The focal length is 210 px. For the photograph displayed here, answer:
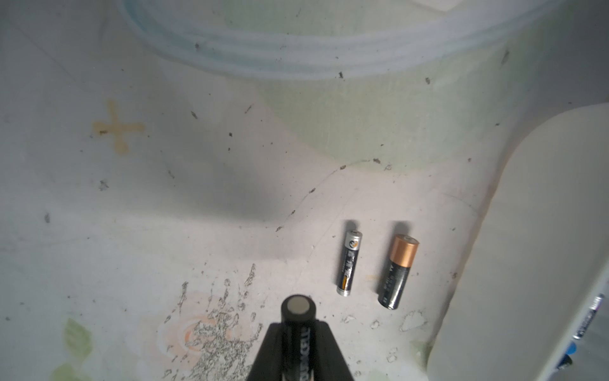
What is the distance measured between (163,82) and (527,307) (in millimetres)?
214

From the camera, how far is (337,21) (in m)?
0.108

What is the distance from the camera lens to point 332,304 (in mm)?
158

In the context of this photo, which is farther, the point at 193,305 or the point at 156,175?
the point at 193,305

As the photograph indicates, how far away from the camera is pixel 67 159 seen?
11.2cm

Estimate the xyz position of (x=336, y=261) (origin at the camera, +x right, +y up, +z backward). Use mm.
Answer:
(27, -38, -148)

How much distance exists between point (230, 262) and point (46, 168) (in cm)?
10.7

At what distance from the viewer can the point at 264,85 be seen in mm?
112

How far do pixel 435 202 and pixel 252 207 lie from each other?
0.396ft

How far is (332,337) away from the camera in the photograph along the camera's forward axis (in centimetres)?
8.1

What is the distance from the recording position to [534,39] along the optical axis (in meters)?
0.120

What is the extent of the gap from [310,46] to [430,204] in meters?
0.118

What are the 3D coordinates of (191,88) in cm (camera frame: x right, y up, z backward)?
(-5.5, 5.5, -10.9)

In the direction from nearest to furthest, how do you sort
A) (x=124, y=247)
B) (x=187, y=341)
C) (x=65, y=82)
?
(x=65, y=82), (x=124, y=247), (x=187, y=341)

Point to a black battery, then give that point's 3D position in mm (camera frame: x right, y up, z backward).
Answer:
(298,310), at (0, -39, -83)

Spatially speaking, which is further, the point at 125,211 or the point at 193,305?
the point at 193,305

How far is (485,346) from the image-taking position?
0.129 metres

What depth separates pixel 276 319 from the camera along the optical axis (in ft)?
0.512
